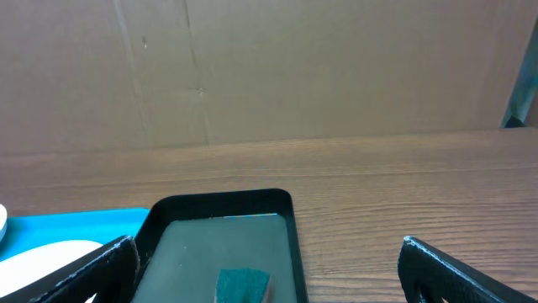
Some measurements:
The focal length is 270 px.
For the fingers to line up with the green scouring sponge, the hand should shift 2.5 cm to the left.
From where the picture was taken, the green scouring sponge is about 26.0 cm away.
